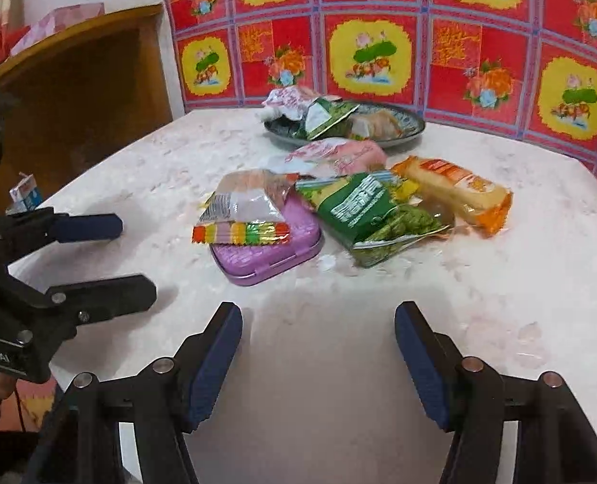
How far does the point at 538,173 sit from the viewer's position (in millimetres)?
212

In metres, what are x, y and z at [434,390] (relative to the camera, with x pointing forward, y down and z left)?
(0.071, 0.044, -0.038)

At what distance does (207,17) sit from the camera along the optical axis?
377 millimetres

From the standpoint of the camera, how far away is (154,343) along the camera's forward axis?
4.94 inches

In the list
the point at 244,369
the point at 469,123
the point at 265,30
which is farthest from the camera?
the point at 265,30

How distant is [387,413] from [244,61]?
0.495 meters

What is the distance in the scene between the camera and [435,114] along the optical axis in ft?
1.119

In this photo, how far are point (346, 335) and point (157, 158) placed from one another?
299 millimetres

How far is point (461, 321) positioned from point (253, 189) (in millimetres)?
120

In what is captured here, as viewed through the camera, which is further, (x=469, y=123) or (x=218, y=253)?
(x=469, y=123)

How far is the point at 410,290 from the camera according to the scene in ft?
0.452

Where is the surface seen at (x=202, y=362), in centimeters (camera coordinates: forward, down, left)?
(8.2, 3.7, 3.0)

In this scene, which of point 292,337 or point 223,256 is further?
point 223,256

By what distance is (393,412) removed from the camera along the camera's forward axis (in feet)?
0.305

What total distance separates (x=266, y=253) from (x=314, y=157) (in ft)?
0.266

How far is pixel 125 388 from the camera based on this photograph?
0.224 feet

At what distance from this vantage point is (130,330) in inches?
5.19

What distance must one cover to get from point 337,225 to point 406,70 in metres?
0.307

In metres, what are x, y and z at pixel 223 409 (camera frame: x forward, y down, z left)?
(0.101, 0.066, 0.031)

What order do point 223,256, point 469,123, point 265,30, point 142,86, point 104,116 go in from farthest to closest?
point 104,116 → point 142,86 → point 265,30 → point 469,123 → point 223,256

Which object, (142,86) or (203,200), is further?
(142,86)

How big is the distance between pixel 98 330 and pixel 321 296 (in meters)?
0.125

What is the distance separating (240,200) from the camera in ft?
0.472
